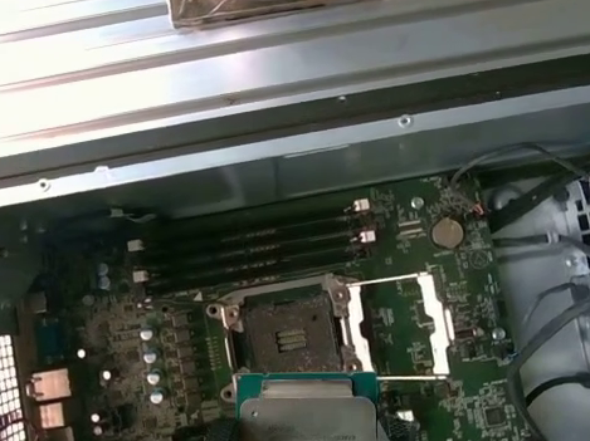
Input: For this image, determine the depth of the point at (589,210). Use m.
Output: 0.329
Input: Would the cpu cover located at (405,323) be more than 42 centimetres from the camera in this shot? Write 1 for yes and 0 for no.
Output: 0
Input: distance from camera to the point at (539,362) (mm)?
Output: 336
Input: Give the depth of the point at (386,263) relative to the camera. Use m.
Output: 0.332
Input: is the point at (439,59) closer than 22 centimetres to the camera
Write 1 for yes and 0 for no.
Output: 0
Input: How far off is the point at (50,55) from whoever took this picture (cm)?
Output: 37.5
